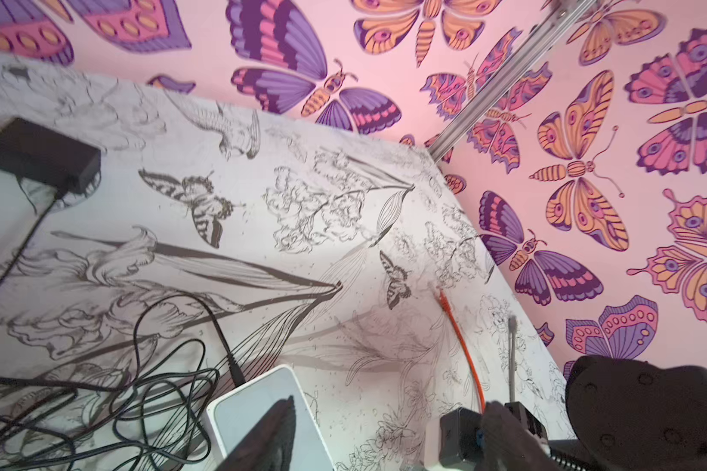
Query: Hauling the switch located at [304, 429] over to the power adaptor located at [45, 156], which side of the switch located at [304, 429] is the leading side, right or left?
Result: left
Query: In the camera image, the power adaptor located at [45, 156] is absent from which side of the switch located at [304, 429]: right or left?
Result: right
Query: If fog creeps into the image from the bottom edge, which of the switch located at [304, 429] or the power adaptor located at [45, 156] is swallowed first?
Result: the switch
